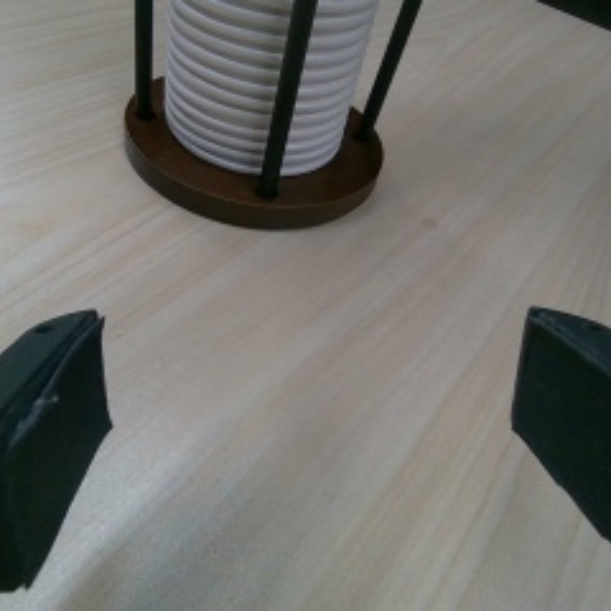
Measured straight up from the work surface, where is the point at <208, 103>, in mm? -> 34 millimetres
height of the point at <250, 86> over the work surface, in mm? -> 45 millimetres
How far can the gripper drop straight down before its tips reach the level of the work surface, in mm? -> 43 millimetres
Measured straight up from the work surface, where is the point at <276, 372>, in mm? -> 0 millimetres
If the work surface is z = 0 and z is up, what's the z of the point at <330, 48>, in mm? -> 60 millimetres
